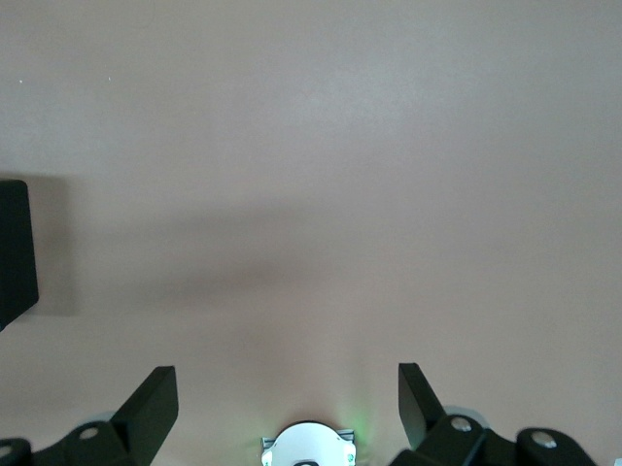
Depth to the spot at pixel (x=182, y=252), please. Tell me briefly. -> Depth: 25.9 in.
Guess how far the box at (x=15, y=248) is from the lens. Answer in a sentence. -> I'd say 23.8 in.
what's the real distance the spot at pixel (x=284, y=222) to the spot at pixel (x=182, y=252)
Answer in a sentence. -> My estimate is 7.4 in.
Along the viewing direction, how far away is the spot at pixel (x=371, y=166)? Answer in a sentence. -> It's 24.7 in away.
